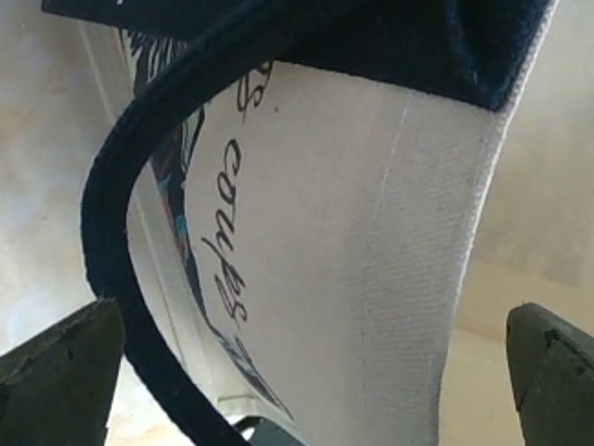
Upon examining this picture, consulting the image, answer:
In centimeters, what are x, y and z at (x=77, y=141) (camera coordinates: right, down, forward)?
(-9.6, -3.6, 31.6)

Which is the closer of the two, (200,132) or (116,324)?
(116,324)

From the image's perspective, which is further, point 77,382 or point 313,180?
point 313,180

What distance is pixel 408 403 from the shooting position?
0.134 meters

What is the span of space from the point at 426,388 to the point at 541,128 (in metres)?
0.240

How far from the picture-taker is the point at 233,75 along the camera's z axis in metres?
0.143

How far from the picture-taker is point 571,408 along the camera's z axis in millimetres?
111

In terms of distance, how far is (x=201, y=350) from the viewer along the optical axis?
38.1 cm

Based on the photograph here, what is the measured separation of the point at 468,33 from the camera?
0.104 metres

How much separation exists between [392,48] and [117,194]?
0.072 metres

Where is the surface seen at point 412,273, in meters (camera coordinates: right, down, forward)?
(0.020, 0.009, 0.124)

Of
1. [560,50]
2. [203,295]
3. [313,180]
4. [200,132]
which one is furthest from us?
[560,50]

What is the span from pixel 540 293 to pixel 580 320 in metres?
0.024

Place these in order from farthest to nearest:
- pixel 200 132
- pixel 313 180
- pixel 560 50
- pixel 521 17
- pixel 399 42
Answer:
1. pixel 560 50
2. pixel 200 132
3. pixel 313 180
4. pixel 399 42
5. pixel 521 17

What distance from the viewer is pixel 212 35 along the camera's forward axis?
0.138 m

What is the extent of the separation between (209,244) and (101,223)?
4.0 centimetres

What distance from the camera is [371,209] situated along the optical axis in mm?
132

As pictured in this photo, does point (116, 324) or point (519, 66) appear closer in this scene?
point (519, 66)

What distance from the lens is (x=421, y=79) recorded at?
11.7cm

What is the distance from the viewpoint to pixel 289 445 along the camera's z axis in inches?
17.12

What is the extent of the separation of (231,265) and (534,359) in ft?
0.280

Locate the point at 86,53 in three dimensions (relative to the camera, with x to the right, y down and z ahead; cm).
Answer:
(-9.0, -7.2, 30.8)
